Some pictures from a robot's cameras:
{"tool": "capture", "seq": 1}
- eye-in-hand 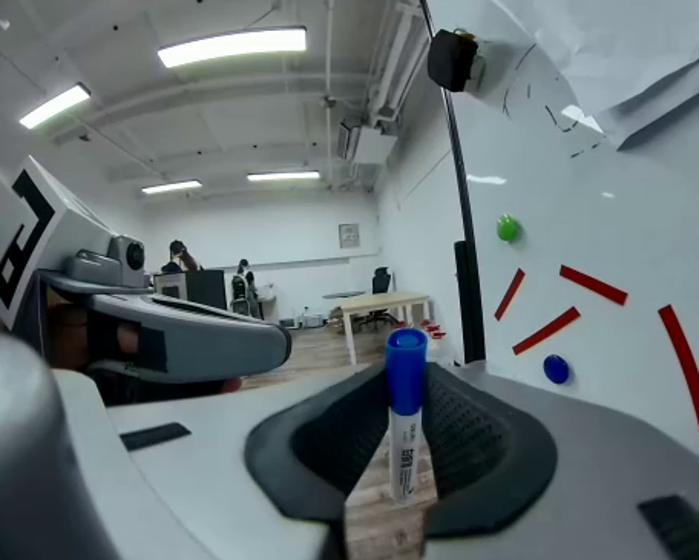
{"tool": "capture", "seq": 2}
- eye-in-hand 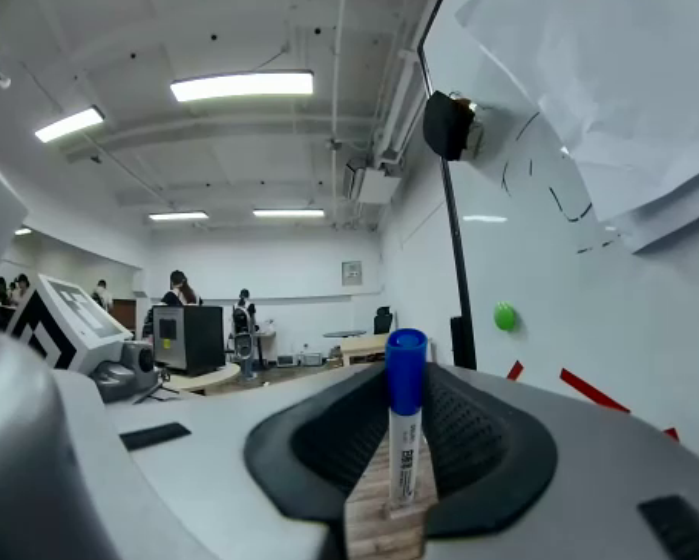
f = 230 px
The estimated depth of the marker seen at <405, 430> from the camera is 0.11 metres.
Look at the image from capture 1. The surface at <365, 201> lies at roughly 4.99 metres from the camera.
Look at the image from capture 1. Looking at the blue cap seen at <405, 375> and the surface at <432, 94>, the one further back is the surface at <432, 94>.
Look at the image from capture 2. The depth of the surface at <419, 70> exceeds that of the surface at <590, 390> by 1.13 metres.
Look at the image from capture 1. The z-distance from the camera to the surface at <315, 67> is 2.10 metres.
